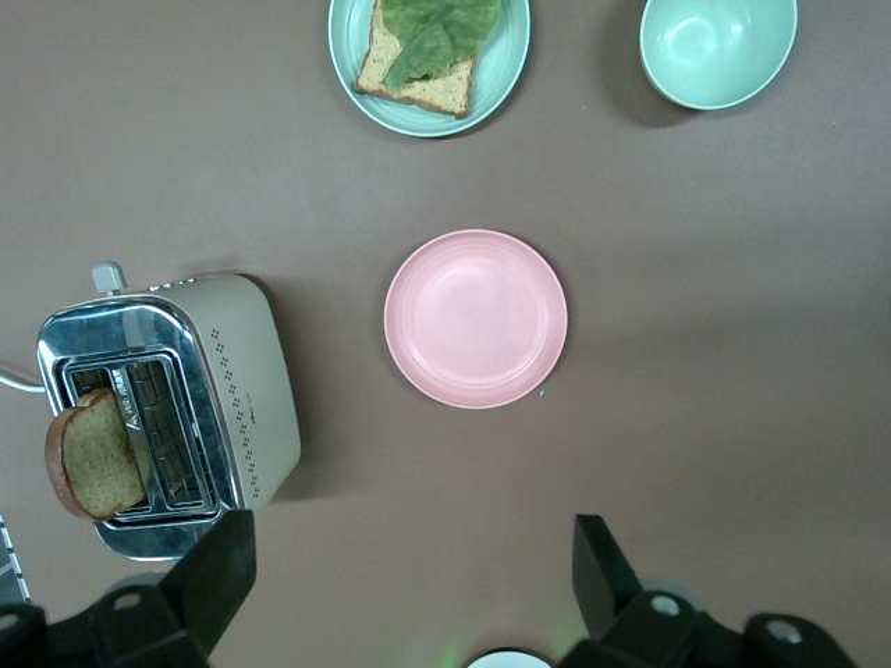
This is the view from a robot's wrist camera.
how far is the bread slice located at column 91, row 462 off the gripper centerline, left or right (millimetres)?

left 298 mm

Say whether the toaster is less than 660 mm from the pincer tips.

yes

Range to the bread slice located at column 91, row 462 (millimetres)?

~458 mm

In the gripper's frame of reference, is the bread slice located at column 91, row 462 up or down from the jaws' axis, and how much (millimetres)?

down 69 mm

